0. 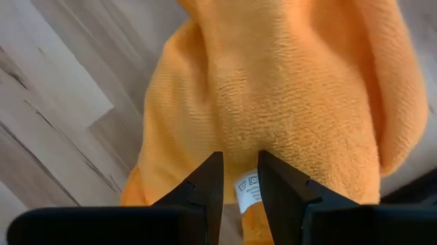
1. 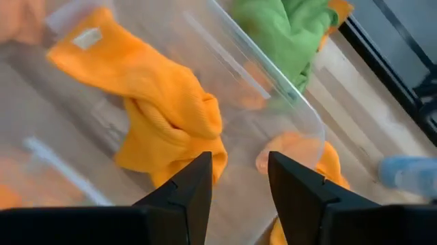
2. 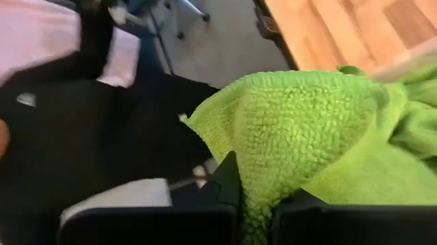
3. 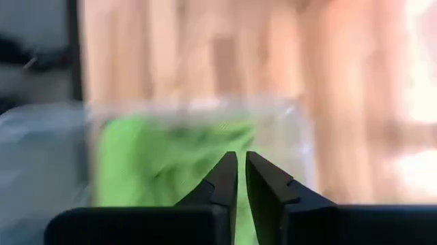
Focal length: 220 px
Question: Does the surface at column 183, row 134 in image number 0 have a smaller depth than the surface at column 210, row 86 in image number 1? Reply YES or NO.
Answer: YES

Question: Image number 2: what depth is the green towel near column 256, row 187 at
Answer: 7.6 cm

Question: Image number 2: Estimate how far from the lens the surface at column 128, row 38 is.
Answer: 221.6 cm

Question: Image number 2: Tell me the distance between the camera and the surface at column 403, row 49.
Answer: 38.9 cm

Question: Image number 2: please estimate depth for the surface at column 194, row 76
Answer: 211.6 cm

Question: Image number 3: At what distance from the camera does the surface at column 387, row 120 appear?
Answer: 35.0 cm

